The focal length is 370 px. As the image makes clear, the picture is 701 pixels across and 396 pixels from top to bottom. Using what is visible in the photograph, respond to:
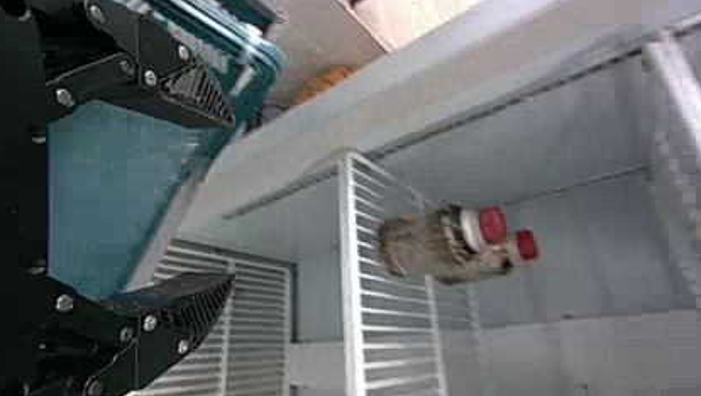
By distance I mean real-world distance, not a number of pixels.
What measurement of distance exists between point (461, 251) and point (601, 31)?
215 mm

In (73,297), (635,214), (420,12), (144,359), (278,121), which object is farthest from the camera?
(420,12)

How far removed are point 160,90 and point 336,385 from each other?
29.60 inches

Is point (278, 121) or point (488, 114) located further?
point (278, 121)

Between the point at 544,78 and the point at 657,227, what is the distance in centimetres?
33.5

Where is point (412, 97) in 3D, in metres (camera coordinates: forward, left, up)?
(0.350, -0.059, 0.096)

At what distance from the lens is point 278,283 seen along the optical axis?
88.0 centimetres

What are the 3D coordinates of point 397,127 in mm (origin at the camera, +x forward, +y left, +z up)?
(394, -50, 75)

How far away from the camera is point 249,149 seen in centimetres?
44.8

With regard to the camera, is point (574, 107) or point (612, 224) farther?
point (612, 224)

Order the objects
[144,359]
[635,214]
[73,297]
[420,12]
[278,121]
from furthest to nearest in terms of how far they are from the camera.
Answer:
[420,12]
[635,214]
[278,121]
[144,359]
[73,297]

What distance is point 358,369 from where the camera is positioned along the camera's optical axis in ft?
1.068

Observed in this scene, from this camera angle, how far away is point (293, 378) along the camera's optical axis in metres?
0.817

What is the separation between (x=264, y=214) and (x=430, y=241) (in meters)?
0.332

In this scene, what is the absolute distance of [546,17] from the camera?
10.73 inches

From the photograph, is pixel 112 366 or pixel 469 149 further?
pixel 469 149

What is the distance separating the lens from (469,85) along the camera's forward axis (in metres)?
0.337

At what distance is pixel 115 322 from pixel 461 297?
22.96 inches

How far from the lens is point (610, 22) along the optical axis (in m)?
0.276

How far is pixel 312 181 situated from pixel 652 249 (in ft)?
1.564

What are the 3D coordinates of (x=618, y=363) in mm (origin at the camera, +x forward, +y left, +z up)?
(474, -354, -218)

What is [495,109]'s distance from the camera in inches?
14.52

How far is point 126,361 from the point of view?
0.385 feet
